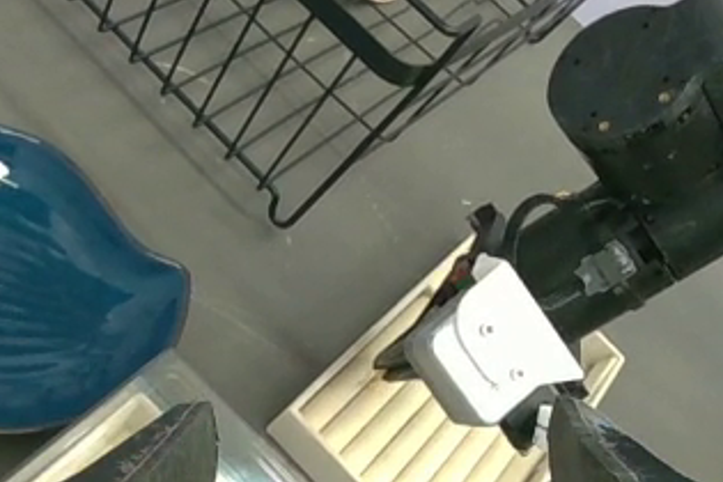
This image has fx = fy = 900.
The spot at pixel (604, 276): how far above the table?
18.1 centimeters
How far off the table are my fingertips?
28.4 centimeters
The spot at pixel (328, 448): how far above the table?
2.9 centimeters
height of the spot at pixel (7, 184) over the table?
2.2 centimeters
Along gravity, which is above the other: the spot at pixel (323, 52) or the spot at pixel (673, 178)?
the spot at pixel (673, 178)
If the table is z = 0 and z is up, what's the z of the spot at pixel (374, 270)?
0.0 centimeters
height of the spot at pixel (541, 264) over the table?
16.5 centimeters
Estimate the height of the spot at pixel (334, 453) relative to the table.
2.8 centimeters
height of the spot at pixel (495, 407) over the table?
17.2 centimeters
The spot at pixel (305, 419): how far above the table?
1.6 centimeters
